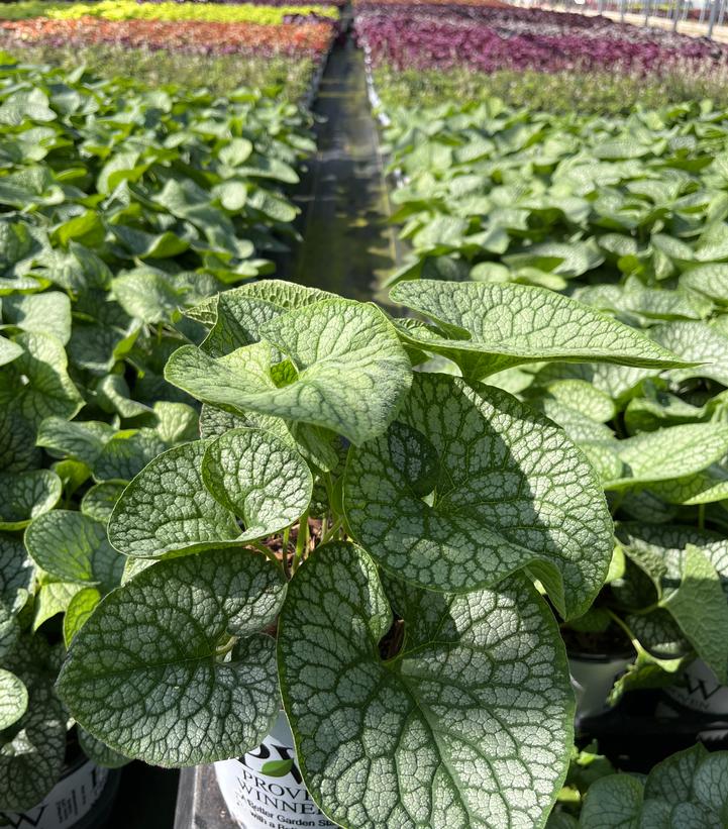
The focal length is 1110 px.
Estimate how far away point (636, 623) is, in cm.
78.1
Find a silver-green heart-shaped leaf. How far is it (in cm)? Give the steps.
Position in the image: (520, 328)
Endpoints: (391, 296), (682, 363)
Size in pixels = √((682 − 391)² + (363 − 296)²) = 299 px
Actual size ≈ 16.4 cm
Distance from the camera = focal length × actual size / size in pixels = 1110 × 16.4 / 299 = 60.9 cm
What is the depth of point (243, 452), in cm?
57.3
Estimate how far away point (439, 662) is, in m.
0.576
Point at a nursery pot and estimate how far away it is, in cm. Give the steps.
Position in the image: (595, 680)
Endpoints: (578, 719), (607, 653)
Size in pixels = √((607 − 578)² + (719 − 653)²) = 72 px
Actual size ≈ 5.1 cm
Distance from the camera = focal length × actual size / size in pixels = 1110 × 5.1 / 72 = 78.6 cm
